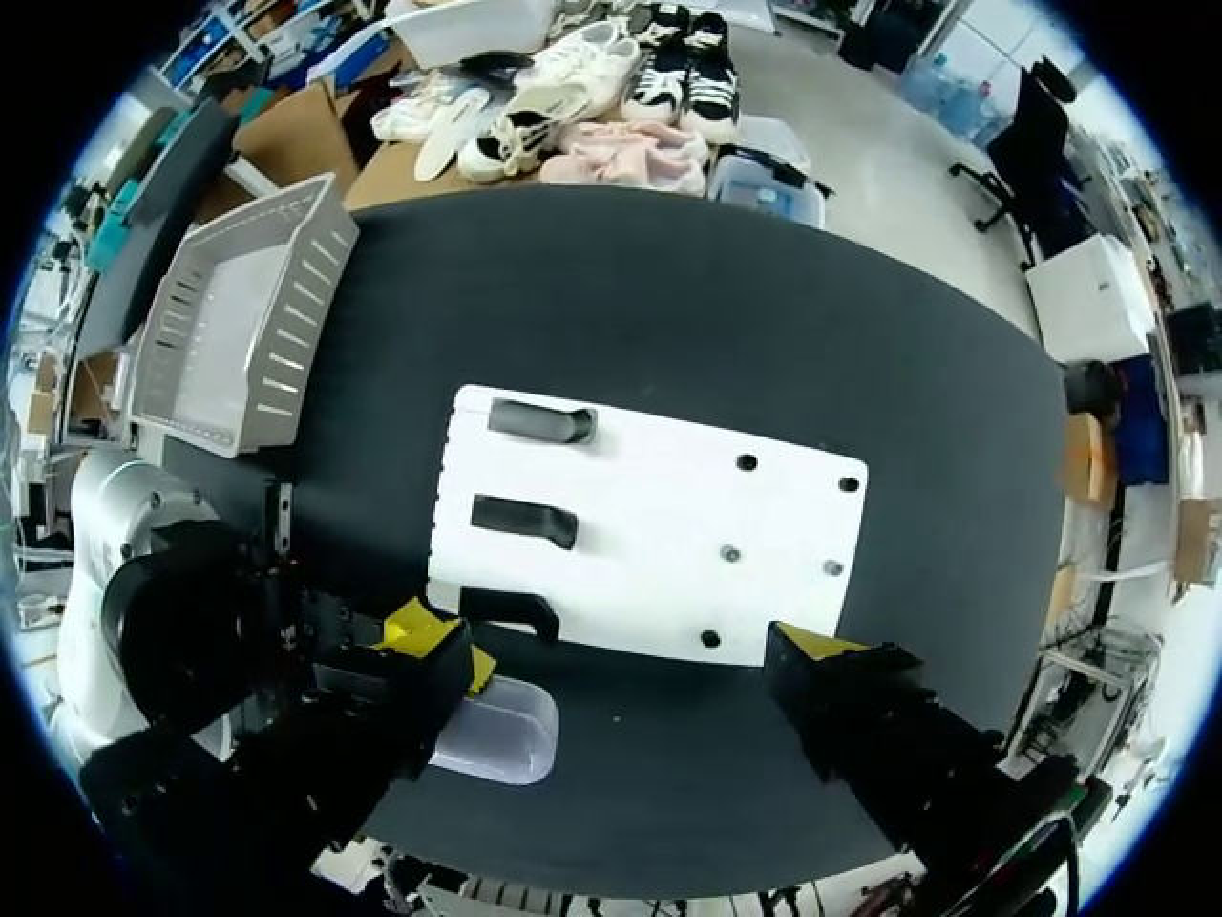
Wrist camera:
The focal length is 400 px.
(1) Could you tell me whether the white board @ [663, 501] would fit into a gap 30 cm wide?
Solution: Yes
(2) How far from the camera would you say the white board @ [663, 501] is? Use a full sentence.
Solution: The white board @ [663, 501] appears at a camera distance of 26 cm.
